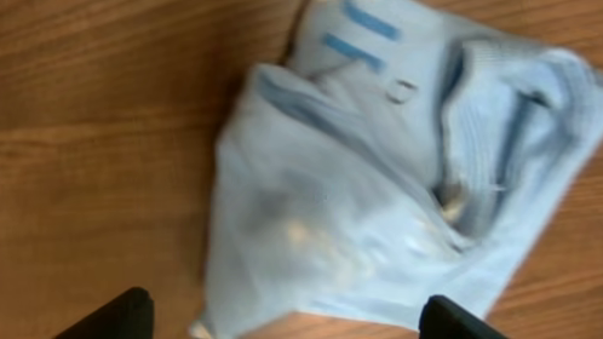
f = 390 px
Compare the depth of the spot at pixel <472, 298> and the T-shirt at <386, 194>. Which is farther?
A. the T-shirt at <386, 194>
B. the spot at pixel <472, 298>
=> B. the spot at pixel <472, 298>
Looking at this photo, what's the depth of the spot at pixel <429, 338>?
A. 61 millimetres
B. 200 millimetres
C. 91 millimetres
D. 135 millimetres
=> C. 91 millimetres
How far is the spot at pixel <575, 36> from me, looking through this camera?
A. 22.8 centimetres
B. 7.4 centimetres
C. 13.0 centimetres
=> A. 22.8 centimetres
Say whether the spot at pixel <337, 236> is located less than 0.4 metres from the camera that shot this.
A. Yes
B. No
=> A. Yes
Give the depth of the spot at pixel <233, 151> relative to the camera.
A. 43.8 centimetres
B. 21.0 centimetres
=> B. 21.0 centimetres
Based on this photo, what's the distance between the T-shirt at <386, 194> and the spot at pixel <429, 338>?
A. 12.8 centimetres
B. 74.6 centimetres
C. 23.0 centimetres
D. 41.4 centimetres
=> A. 12.8 centimetres
